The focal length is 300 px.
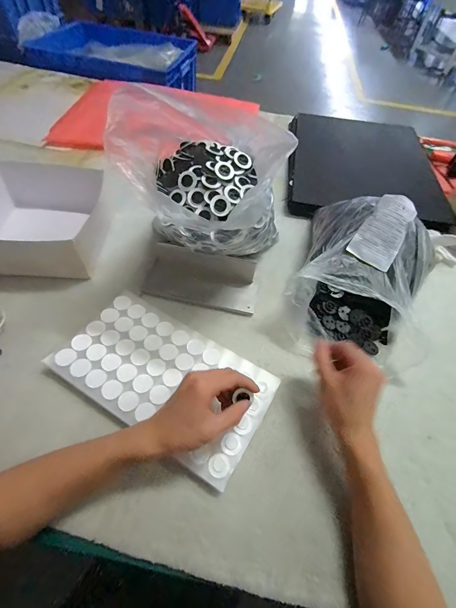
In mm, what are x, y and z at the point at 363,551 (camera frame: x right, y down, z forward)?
(145, 265, 318)

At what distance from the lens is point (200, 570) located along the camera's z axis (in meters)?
0.320

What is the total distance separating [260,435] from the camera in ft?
1.312

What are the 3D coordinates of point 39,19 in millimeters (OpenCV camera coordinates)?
(-698, -1056, 1098)

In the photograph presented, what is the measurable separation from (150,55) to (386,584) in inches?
66.46

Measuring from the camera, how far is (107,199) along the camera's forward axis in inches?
21.48

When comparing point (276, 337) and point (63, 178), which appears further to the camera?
point (63, 178)

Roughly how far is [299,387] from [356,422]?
0.312ft

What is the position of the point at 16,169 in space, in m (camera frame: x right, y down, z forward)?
(-0.407, -0.259, 0.571)

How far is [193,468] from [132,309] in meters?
0.250

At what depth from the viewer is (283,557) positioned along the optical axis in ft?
1.088

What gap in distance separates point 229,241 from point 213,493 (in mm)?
319

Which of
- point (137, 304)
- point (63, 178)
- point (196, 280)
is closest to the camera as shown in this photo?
point (137, 304)

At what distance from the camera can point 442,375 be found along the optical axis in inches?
18.47

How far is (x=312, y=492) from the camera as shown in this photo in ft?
1.217

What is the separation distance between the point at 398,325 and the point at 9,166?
754 millimetres

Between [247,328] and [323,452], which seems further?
[247,328]

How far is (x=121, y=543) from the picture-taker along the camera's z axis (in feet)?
1.087

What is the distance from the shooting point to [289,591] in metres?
0.314

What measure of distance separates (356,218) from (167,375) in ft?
1.315

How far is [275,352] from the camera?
0.480 metres

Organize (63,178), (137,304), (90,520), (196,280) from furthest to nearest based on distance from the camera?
(63,178)
(196,280)
(137,304)
(90,520)

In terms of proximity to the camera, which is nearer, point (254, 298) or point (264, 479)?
point (264, 479)
